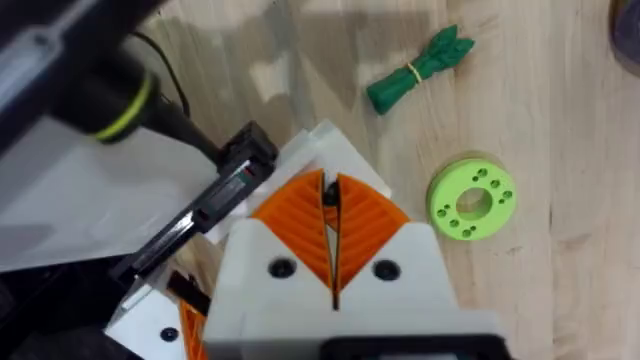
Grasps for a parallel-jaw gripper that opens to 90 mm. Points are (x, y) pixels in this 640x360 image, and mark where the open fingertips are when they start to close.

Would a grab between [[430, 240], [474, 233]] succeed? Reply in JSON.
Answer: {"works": false, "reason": "finger_hits_object"}

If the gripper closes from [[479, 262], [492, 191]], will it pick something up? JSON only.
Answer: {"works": false, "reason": "finger_hits_object"}

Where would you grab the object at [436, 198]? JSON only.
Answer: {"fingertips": [[425, 231], [465, 197]]}

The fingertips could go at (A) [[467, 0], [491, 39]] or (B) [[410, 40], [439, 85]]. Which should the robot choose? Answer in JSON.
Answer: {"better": "B", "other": "misses"}

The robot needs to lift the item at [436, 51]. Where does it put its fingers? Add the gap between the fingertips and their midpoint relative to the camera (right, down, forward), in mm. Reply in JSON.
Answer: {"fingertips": [[401, 51], [426, 87]], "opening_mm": 42, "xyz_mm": [84, -98, 342]}

